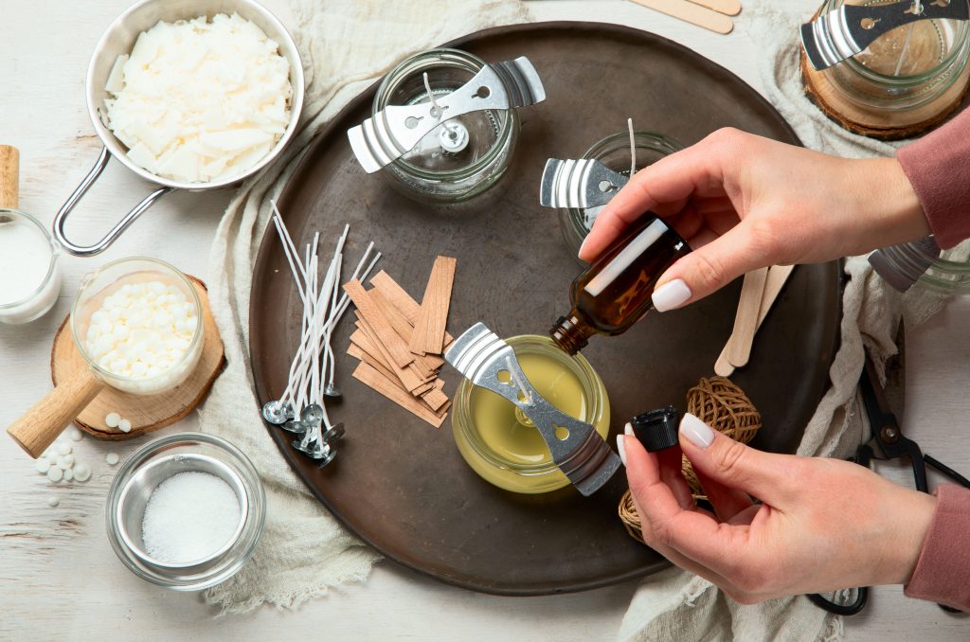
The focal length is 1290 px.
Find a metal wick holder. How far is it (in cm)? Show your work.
Position in the image: (429, 116)
Edge pixels: (353, 150), (535, 72)
Span in the image = √((535 − 353)² + (150 − 72)²) = 198 px
Real span ≈ 11.1 cm
Distance from the camera = focal length × real span / span in the image = 1290 × 11.1 / 198 = 72.3 cm
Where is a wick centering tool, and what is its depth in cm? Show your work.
Position in the image: (546, 416)
Edge pixels: (461, 334), (607, 480)
Span in the image = √((607 − 461)² + (480 − 334)²) = 206 px
Real span ≈ 11.0 cm
Distance from the camera = focal length × real span / span in the image = 1290 × 11.0 / 206 = 68.9 cm
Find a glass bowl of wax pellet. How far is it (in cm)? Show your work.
Position in the image: (186, 510)
Edge pixels: (119, 559), (251, 464)
Span in the image = √((251 − 119)² + (559 − 464)²) = 163 px
Real span ≈ 9.3 cm
Distance from the camera = focal length × real span / span in the image = 1290 × 9.3 / 163 = 73.6 cm
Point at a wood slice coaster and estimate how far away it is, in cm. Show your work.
Position in the image: (142, 404)
Edge pixels: (54, 383), (225, 362)
Span in the image = √((225 − 54)² + (383 − 362)²) = 172 px
Real span ≈ 10.1 cm
Distance from the camera = focal length × real span / span in the image = 1290 × 10.1 / 172 = 75.8 cm
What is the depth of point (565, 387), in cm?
72.4
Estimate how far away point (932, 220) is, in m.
0.644
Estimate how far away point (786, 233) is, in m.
0.630
